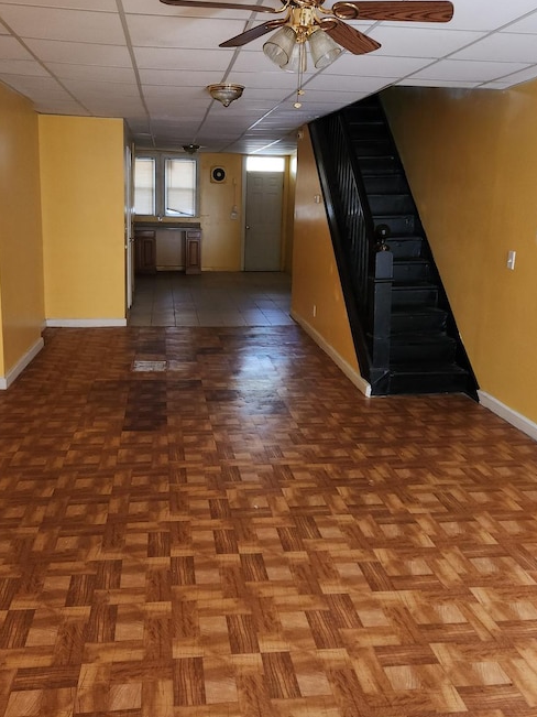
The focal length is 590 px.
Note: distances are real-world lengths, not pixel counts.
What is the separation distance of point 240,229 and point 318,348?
6249 millimetres

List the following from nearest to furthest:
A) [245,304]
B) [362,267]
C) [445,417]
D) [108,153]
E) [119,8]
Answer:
1. [119,8]
2. [445,417]
3. [362,267]
4. [108,153]
5. [245,304]

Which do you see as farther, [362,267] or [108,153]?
[108,153]

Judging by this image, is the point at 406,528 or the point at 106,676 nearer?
the point at 106,676

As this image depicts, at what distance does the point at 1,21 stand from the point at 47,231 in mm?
3910

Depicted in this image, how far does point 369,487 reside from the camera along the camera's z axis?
10.7 feet

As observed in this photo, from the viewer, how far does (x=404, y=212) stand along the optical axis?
5.87 metres

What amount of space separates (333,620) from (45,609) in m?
1.07

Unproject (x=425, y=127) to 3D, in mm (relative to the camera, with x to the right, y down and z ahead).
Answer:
(1489, -2200, 5510)

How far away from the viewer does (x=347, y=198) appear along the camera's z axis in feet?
18.3

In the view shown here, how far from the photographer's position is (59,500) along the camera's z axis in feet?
9.78

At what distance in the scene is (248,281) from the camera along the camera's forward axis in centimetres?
1068

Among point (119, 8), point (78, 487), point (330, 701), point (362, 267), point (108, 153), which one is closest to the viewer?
point (330, 701)

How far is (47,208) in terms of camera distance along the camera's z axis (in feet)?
21.0

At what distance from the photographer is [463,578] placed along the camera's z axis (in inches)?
99.4

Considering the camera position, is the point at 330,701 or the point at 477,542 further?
the point at 477,542

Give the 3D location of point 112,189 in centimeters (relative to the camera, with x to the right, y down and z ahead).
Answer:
(-179, -193, 655)

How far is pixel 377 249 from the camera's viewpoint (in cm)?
463

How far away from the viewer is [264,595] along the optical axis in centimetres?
236

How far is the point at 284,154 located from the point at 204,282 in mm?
3221

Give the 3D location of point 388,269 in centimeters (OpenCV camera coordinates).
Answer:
(95, -71, 463)

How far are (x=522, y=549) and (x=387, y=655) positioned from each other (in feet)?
3.28

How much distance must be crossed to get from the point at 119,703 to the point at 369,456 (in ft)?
7.05
